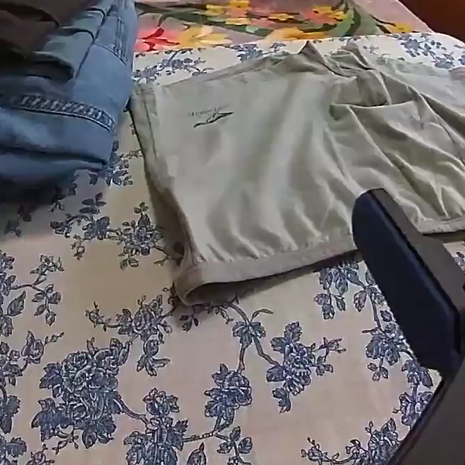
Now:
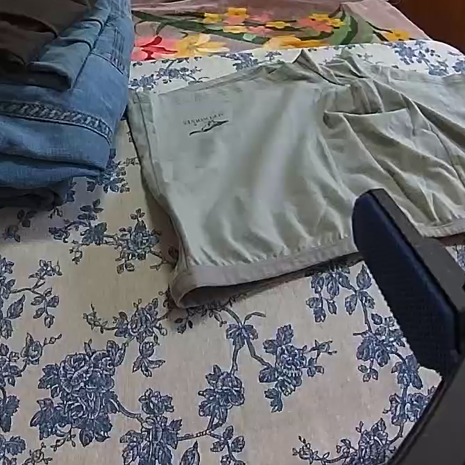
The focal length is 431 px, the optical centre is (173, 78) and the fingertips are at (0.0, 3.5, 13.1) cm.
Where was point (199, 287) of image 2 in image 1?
[205, 284]
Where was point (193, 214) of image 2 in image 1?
[199, 208]
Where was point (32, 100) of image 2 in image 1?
[33, 91]
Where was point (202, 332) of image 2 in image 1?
[208, 329]
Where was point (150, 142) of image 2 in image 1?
[153, 135]
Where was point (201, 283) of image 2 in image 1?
[207, 280]
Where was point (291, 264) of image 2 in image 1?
[299, 260]
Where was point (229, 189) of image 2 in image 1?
[235, 183]
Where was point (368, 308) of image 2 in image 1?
[378, 305]
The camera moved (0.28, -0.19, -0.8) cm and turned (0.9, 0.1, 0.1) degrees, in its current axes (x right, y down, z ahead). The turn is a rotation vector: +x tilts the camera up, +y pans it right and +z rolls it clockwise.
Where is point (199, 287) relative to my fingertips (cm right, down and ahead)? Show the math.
Same point in image 1: (205, 284)
Lens distortion: too large to triangulate
Depth ≈ 25.2 cm
Right of the camera ≈ 1.7 cm
Down from the camera ≈ 13.4 cm
From the fingertips = (right, down, depth) - fingertips = (1.7, 13.4, 25.2) - (0.0, 3.5, 13.1) = (1.7, 9.9, 12.1) cm
If I closed now, would that point be between the fingertips? no
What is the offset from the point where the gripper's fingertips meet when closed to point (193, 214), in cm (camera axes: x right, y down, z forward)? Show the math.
Same point in image 1: (199, 208)
Lens distortion: small
With the camera's turn undone = (199, 208) rotated by (-0.9, -0.1, -0.1) degrees = (199, 215)
Parallax in x = 199 - 193 = 6 px, too small to triangulate
Depth ≈ 30.4 cm
Right of the camera ≈ 1.5 cm
Down from the camera ≈ 9.9 cm
From the fingertips = (right, down, depth) - fingertips = (1.5, 9.9, 30.4) - (0.0, 3.5, 13.1) = (1.5, 6.4, 17.3) cm
If I closed now, would that point be between the fingertips? no
